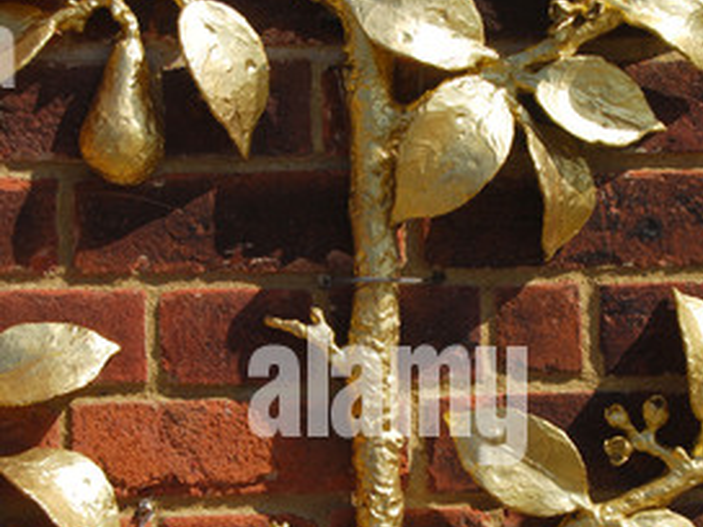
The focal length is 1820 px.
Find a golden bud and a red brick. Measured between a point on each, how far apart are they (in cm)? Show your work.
Golden bud: at (125, 120), depth ≈ 116.7 cm
Red brick: at (611, 228), depth ≈ 121.8 cm
Gap across the image ≈ 32.3 cm
Depth gap = 121.8 - 116.7 = 5.1 cm
Distance = √(gap across the image² + depth gap²) = √(32.3² + 5.1²) = 32.7 cm
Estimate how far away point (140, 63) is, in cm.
117.3
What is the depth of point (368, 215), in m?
1.189
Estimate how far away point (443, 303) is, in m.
1.212
